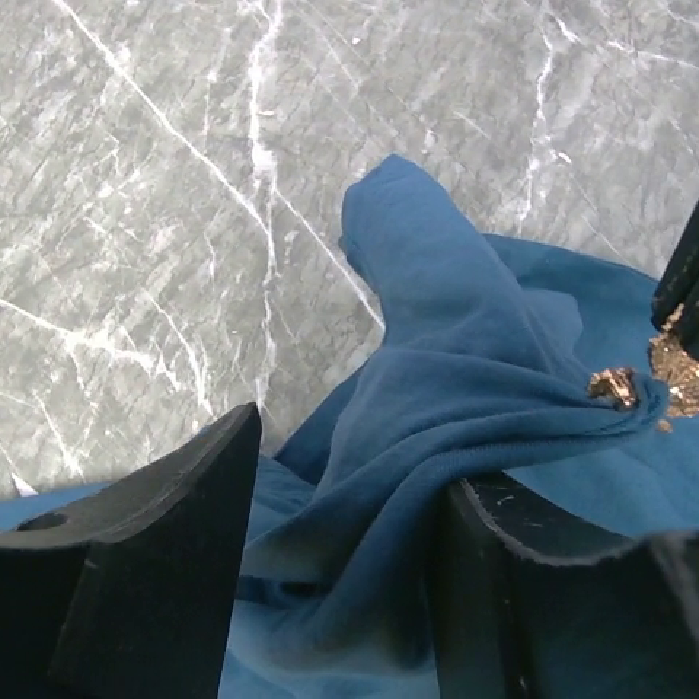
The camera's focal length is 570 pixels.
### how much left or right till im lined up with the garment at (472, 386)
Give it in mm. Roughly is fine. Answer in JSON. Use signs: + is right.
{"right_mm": 31}

